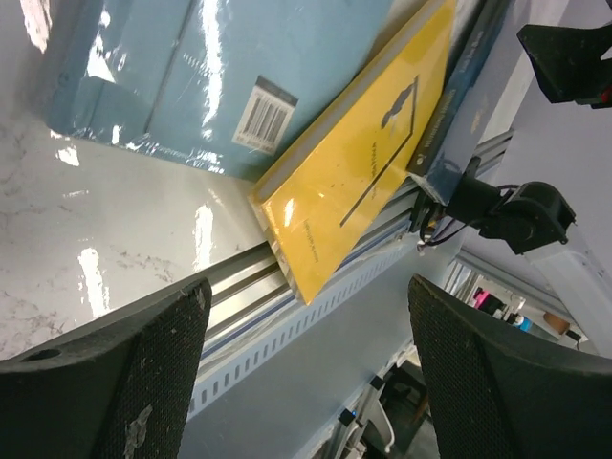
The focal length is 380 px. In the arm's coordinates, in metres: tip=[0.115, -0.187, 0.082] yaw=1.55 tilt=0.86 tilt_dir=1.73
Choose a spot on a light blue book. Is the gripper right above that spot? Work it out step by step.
Light blue book: at (208, 85)
Where the gripper would land: (187, 197)
Error right in the picture: about 0.016 m
Error up in the picture: about 0.056 m
Picture right, in the arm's axes = (cos(yaw), sin(yaw)) = (cos(1.55), sin(1.55)) = (0.021, 1.000)
Picture up, in the arm's axes = (-sin(yaw), cos(yaw)) = (-1.000, 0.021)
Move = error right * picture right + error up * picture up = 0.016 * (0.021, 1.000) + 0.056 * (-1.000, 0.021) = (-0.056, 0.017) m
New position = tip + move = (0.115, -0.187) + (-0.056, 0.017) = (0.059, -0.170) m
Distance to move = sqrt((-0.056)^2 + 0.017^2) = 0.059 m
Lined up (within 0.02 m)? 0.059 >= 0.02, so no
